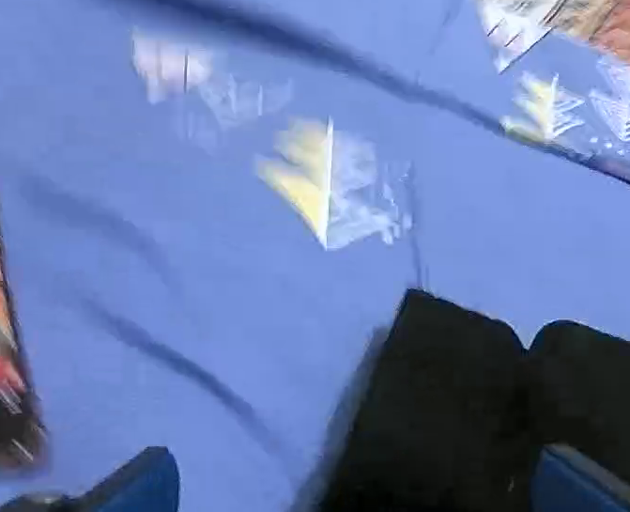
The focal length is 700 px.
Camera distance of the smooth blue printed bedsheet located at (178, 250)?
about 32.5 cm
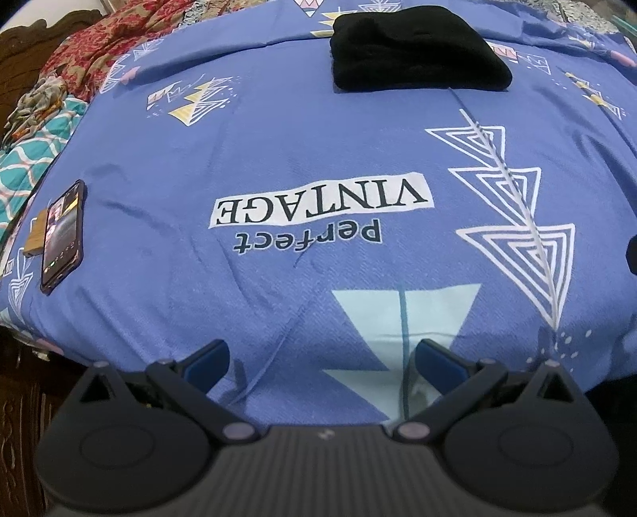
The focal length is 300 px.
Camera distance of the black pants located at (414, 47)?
about 22.8 cm
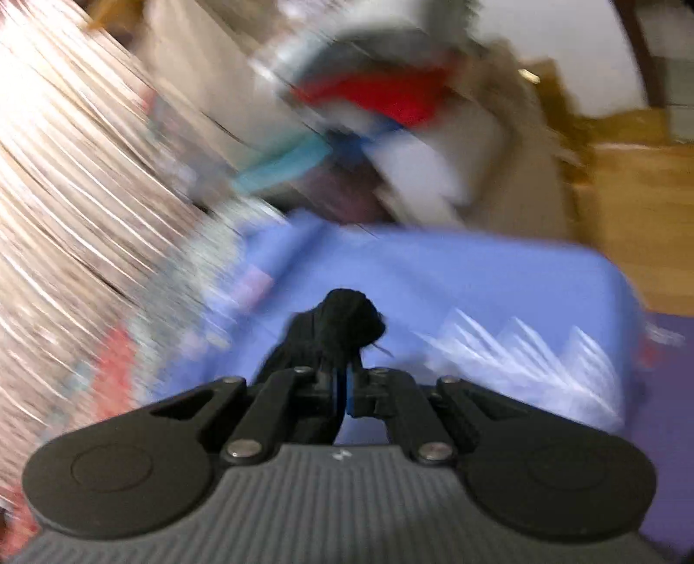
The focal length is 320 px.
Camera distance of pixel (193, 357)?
about 54.6 cm
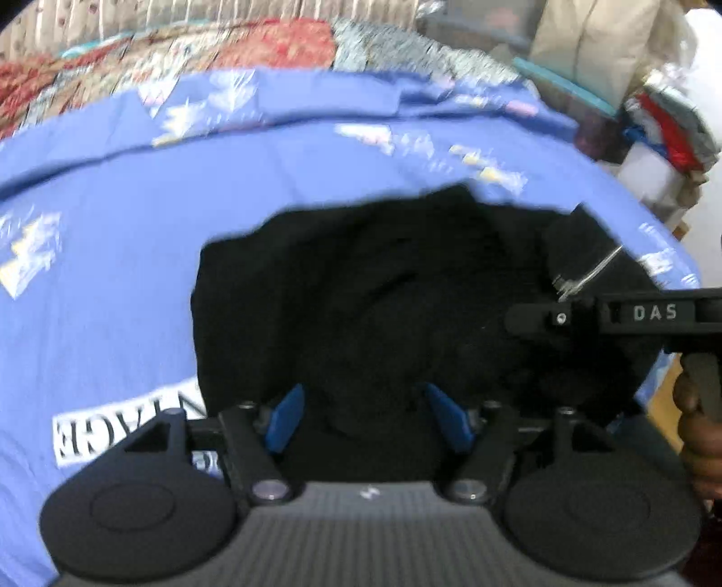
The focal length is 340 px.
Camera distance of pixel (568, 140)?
about 60.9 cm
